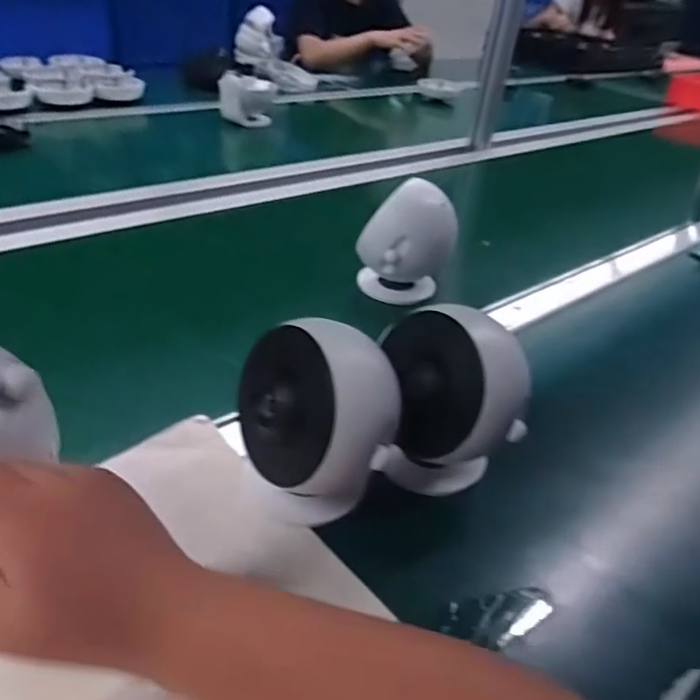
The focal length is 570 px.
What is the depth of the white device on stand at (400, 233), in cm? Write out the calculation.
Endpoints: (408, 178), (408, 306)
Real size: about 14.5 cm
Apparent size = 306 - 178 = 128 px
Depth = focal length * real size / apparent size = 570 * 14.5 / 128 = 64.6 cm
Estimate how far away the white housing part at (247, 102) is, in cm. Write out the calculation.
Endpoints: (218, 93), (276, 93)
Real size: about 11.8 cm
Apparent size = 276 - 218 = 58 px
Depth = focal length * real size / apparent size = 570 * 11.8 / 58 = 116.0 cm
